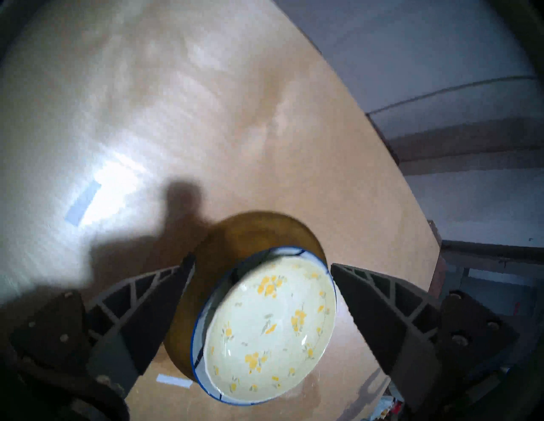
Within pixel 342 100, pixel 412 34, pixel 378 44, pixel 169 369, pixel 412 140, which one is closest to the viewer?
pixel 169 369

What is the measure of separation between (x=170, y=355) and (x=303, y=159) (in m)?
0.292

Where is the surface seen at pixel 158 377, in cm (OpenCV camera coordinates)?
(-12.2, 19.2, 19.7)

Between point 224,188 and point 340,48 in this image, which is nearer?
point 224,188

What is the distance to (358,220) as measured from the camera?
1.198 feet

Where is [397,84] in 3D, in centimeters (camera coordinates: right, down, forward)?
(81.0, -77.0, 113.7)

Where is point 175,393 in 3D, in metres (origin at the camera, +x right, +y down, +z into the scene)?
(-0.110, 0.222, 0.206)

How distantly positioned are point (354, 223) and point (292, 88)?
0.242 metres

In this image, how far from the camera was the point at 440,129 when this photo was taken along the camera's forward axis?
1410 millimetres

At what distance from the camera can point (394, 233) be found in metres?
0.440

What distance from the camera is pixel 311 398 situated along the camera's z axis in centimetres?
33.2

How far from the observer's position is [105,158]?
0.543ft

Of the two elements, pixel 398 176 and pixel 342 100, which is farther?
pixel 398 176

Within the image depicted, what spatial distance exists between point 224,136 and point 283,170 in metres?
0.089

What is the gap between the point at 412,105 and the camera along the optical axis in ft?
4.518

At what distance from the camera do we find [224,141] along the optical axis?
0.231 m

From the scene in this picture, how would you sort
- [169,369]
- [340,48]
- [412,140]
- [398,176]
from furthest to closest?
[412,140] → [340,48] → [398,176] → [169,369]

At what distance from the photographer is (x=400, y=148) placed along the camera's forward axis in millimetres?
1812

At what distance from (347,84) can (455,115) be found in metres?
0.837

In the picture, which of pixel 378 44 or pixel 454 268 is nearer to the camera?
pixel 378 44

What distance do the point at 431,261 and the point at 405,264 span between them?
0.700 feet

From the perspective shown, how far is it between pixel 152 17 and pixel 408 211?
597 millimetres

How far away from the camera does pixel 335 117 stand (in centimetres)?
32.4
